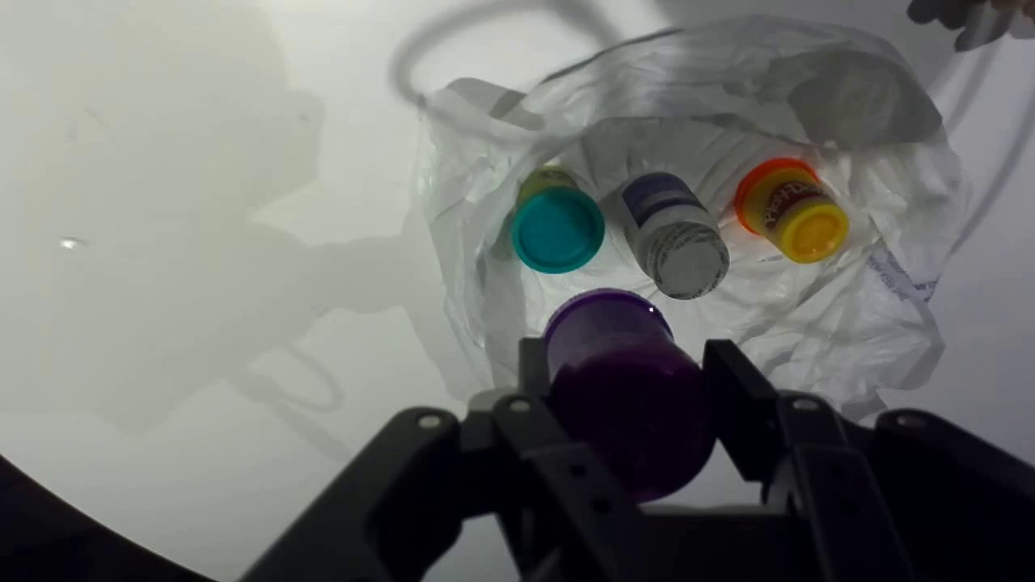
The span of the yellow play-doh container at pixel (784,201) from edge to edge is four centimetres.
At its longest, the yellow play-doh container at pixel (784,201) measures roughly seven centimetres.
